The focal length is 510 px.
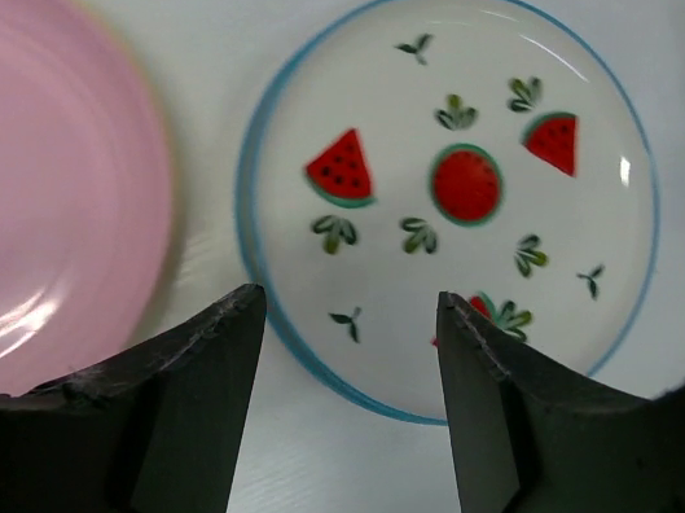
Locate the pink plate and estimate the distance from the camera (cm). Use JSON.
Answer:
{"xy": [45, 189], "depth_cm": 22.0}

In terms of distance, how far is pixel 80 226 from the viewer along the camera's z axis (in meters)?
0.223

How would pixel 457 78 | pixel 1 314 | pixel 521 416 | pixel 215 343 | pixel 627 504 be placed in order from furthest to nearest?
pixel 457 78
pixel 1 314
pixel 215 343
pixel 521 416
pixel 627 504

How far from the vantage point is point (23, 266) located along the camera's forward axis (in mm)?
217

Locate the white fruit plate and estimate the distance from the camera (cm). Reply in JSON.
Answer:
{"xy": [453, 194], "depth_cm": 24.2}

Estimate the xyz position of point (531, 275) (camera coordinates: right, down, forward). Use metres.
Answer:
(0.095, 0.009, 0.250)

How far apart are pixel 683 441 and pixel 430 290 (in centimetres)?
20.2

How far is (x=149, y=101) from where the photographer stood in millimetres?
231

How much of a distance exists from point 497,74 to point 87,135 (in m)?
0.193

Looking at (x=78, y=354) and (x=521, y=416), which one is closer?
(x=521, y=416)

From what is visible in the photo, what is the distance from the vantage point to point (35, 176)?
219mm

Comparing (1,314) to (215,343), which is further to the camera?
(1,314)

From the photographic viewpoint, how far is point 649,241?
0.255 m

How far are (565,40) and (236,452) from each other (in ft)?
0.789

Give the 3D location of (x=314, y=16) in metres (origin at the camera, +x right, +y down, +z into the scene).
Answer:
(-0.014, -0.119, 0.249)

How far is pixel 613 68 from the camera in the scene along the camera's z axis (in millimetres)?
286

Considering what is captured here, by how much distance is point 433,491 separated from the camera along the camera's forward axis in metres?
0.253

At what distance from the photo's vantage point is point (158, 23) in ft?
0.763

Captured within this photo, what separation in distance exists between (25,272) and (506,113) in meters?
0.230
